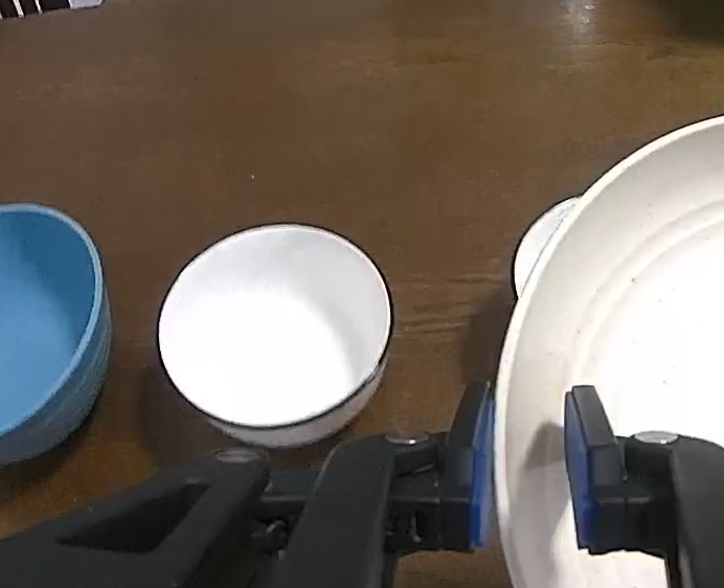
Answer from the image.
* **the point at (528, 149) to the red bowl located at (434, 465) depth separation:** Not visible
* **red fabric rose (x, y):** Not found
